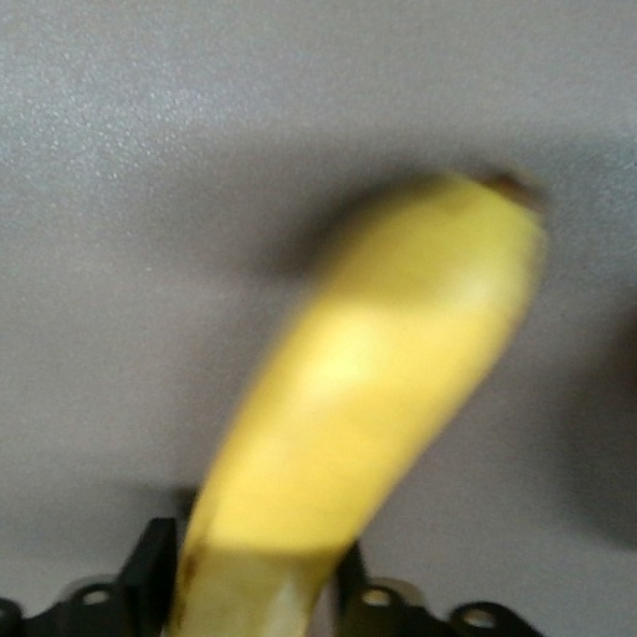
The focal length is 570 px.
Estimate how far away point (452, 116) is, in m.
0.127
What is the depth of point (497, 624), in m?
0.106
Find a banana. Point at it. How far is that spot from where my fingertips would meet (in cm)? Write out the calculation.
Where the fingertips would meet: pixel (250, 570), depth ≈ 16.4 cm
Banana: pixel (425, 286), depth ≈ 11.4 cm
Ahead = object depth - fingertip depth = 11.4 - 16.4 = -5.0 cm
Right of the fingertips ≈ 3.8 cm
Down from the fingertips ≈ -7.6 cm
Distance = √(ahead² + right² + down²) = √((-5.0)² + 3.8² + (-7.6)²) = 9.9 cm
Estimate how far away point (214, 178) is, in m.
0.133
